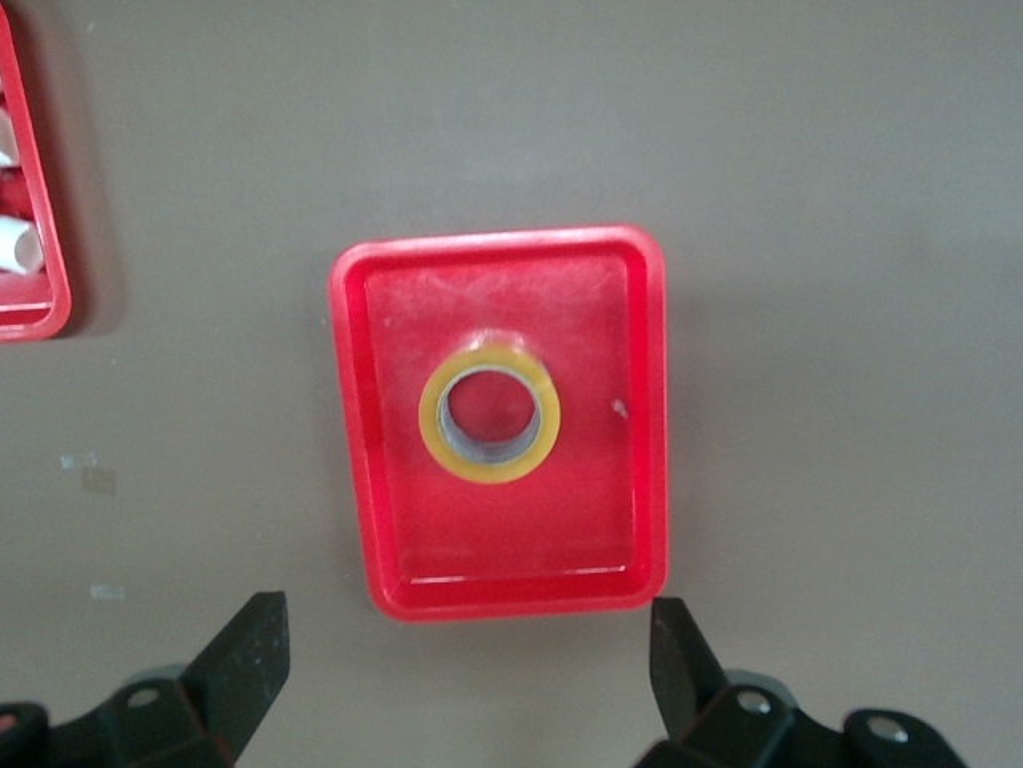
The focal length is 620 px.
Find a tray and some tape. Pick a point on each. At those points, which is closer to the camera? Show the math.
Tray: pixel (609, 495), depth ≈ 55.6 cm
Tape: pixel (486, 469), depth ≈ 50.1 cm
Comparison: 50.1 < 55.6
Closer: tape
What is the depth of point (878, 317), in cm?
52.0
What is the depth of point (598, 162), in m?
0.49
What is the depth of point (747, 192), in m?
0.50
